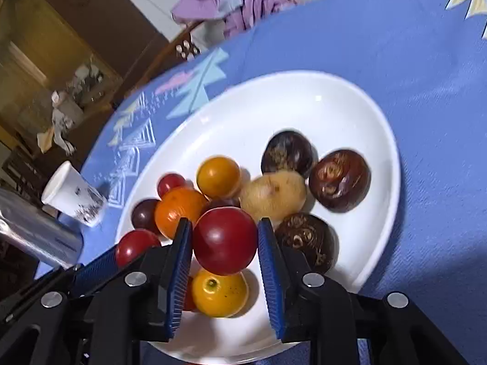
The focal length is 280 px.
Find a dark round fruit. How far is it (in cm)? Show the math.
Position in the image: (289, 149)
Edges: (264, 150), (313, 155)
Size in the image = sqrt((313 - 264)^2 + (155 - 150)^2) = 49 px
Real size: about 3.9 cm
Distance = focal length * real size / size in the image = 280 * 3.9 / 49 = 22.3 cm
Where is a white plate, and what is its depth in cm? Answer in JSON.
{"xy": [335, 114], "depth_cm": 21.3}
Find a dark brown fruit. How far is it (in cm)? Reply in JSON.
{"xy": [340, 178], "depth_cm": 16.5}
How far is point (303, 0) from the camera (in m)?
1.075
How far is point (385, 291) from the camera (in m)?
0.132
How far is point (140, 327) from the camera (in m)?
0.065
